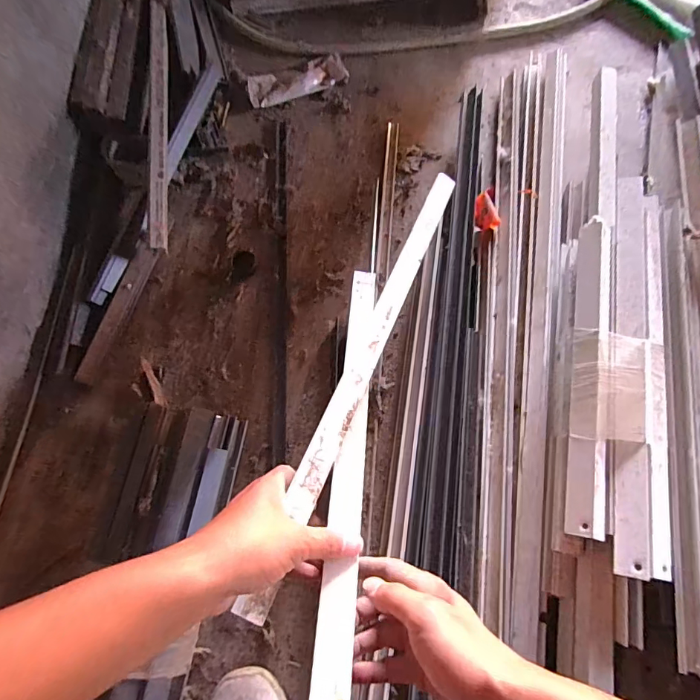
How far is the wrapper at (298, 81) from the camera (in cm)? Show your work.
Edges: (248, 95), (346, 68)
Actual size ≈ 18.9 cm
Size in the image = √((346 - 248)² + (95 - 68)²) = 102 px
Focal length ≈ 450 px
Depth = focal length × actual size / size in the image = 450 × 18.9 / 102 = 83.4 cm
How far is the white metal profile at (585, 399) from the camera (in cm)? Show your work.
Edges: (595, 216), (583, 538)
Actual size ≈ 35.2 cm
Size in the image = √((595 - 583)² + (538 - 216)²) = 322 px
Depth = focal length × actual size / size in the image = 450 × 35.2 / 322 = 49.2 cm
